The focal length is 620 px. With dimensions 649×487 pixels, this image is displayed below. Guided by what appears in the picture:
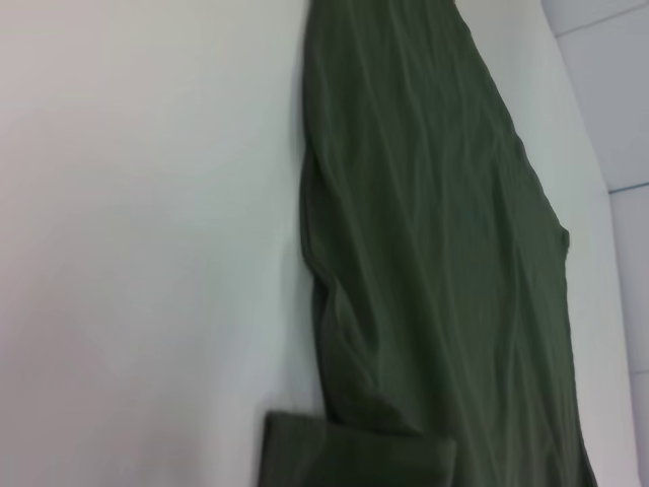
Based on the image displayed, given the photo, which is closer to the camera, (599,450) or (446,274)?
(446,274)

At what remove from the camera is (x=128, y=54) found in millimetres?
189

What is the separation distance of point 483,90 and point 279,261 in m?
0.352

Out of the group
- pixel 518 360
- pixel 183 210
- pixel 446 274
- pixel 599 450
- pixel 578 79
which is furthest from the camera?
pixel 578 79

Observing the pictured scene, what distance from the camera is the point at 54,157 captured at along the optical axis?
0.524ft

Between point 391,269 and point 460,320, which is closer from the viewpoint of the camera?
point 391,269

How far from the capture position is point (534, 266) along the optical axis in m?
0.580

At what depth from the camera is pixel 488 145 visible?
0.509 metres

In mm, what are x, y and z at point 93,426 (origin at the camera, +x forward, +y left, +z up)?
(154, 55, -44)

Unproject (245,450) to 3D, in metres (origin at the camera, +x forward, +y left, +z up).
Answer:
(0.199, 0.023, -0.065)

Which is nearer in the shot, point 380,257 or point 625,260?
point 380,257

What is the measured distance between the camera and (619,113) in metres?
1.061

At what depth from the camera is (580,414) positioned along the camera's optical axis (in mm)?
628

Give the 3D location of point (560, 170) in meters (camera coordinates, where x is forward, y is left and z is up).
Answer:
(0.798, -0.311, 0.098)

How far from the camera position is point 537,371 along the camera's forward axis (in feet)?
1.654

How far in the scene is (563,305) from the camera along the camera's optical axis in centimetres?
64.4

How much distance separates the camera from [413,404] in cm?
28.7

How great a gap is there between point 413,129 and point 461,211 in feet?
0.272

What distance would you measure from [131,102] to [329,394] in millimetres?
131

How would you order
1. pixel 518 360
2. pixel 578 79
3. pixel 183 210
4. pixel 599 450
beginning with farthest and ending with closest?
pixel 578 79 → pixel 599 450 → pixel 518 360 → pixel 183 210

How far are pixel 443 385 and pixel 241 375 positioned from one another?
12.9cm

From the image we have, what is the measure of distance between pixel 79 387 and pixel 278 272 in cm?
9.5

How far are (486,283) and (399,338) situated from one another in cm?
17.0
